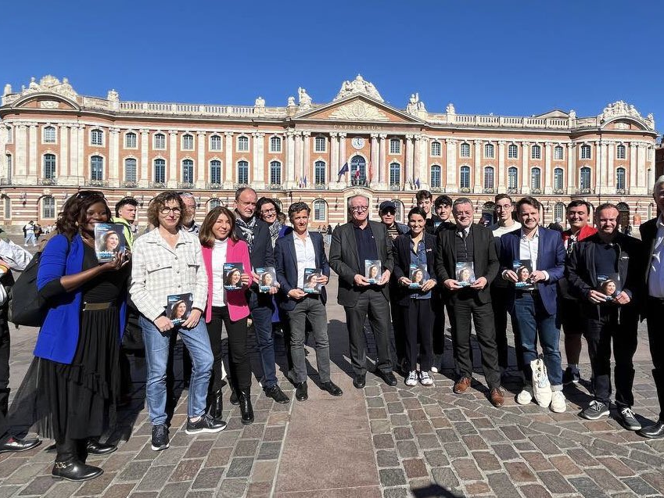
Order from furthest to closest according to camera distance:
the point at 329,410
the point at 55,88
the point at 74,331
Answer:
the point at 55,88 → the point at 329,410 → the point at 74,331

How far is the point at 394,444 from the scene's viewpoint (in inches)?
135

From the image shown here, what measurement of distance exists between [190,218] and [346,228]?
1.84 m

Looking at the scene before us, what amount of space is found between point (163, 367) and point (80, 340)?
66cm

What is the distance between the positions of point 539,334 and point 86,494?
4.04 metres

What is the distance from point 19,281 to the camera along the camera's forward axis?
2984 mm

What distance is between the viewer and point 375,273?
4.50 meters

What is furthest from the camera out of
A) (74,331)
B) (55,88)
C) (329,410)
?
(55,88)

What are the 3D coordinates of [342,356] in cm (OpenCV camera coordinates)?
(14, 147, 595)

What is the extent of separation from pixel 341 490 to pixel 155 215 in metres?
2.47

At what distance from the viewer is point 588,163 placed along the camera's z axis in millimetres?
42452

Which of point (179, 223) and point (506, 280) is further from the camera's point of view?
point (506, 280)

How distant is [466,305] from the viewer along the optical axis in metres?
4.54

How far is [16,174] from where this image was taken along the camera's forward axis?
37844mm

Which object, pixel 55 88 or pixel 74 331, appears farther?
pixel 55 88

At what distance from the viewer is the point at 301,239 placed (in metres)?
4.71

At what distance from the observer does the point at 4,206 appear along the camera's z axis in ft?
124

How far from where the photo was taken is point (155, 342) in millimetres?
3486

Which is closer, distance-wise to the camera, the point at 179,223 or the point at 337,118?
the point at 179,223

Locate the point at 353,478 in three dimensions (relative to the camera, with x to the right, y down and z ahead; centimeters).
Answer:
(15, 158, 299)

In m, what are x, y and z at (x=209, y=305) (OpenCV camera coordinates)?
(-1.07, 0.50, 3.85)

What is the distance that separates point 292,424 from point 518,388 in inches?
96.4

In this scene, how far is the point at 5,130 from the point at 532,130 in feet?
159
